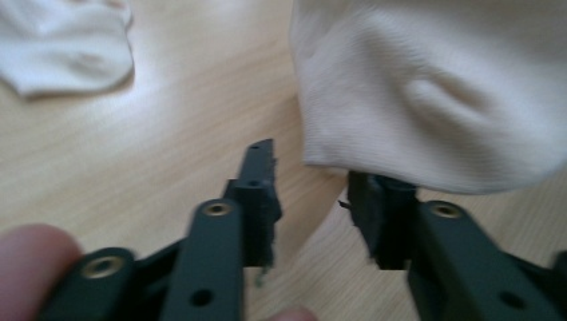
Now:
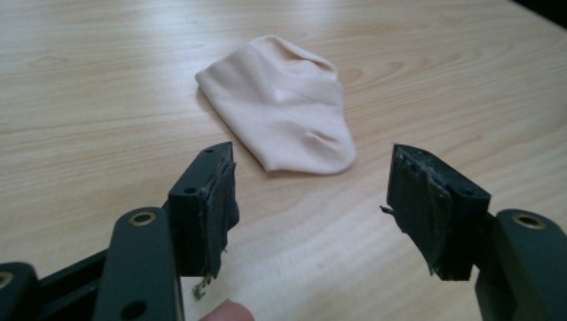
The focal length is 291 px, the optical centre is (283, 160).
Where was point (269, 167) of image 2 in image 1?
[20, 91]
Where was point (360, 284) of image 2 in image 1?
[104, 167]
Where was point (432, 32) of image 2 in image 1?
out of view
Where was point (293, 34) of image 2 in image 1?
out of view
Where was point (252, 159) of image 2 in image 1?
[11, 89]
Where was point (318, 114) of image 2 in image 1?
[91, 41]
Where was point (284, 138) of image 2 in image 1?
[44, 64]
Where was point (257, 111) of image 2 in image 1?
[15, 45]
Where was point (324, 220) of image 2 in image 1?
[80, 125]
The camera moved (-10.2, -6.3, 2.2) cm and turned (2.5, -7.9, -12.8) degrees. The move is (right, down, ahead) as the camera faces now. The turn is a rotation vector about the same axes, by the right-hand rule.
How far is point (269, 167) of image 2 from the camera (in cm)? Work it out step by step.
Same point in image 1: (20, 91)
Lens distortion: small
With the camera's turn undone = (20, 91) rotated by (-2.5, 7.9, 12.8) degrees = (105, 64)
Parallax in x = 105 − 269 = -164 px
Pixels from centre = 105 − 283 = -178 px
Depth = (focal length × move right − pixels from centre × move ahead) / parallax = (291 × (-10.2) − (-178) × 2.2) / (-164) = (-2968.2 − (-391.6)) / (-164) = -2576.6 / (-164) = 15.7 cm
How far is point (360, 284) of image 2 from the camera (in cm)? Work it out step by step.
Same point in image 1: (104, 167)
Lens distortion: small
With the camera's turn undone = (104, 167) rotated by (-2.5, 7.9, 12.8) degrees = (156, 146)
Parallax in x = 156 − 360 = -204 px
Pixels from centre = 156 − 283 = -127 px
Depth = (focal length × move right − pixels from centre × move ahead) / parallax = (291 × (-10.2) − (-127) × 2.2) / (-204) = (-2968.2 − (-279.4)) / (-204) = -2688.8 / (-204) = 13.2 cm
